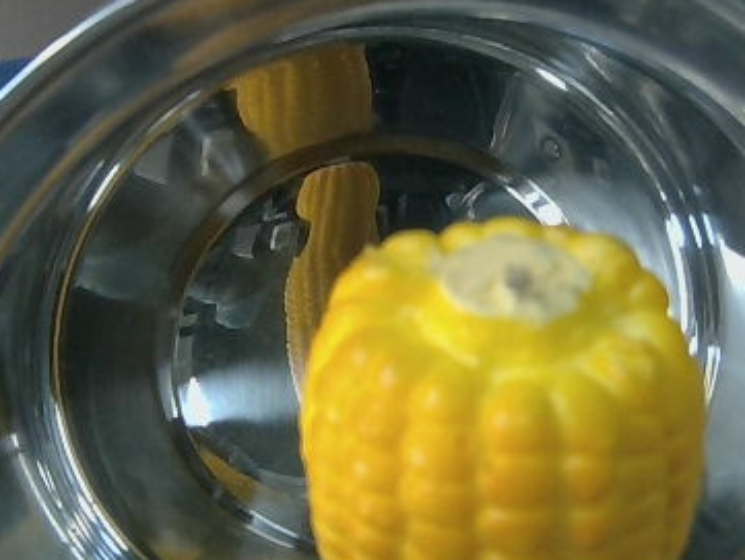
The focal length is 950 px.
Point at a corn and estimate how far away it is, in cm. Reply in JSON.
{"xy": [506, 401], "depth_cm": 9.8}
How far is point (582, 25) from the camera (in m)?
0.20
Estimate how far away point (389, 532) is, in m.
0.10
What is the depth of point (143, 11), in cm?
17.1
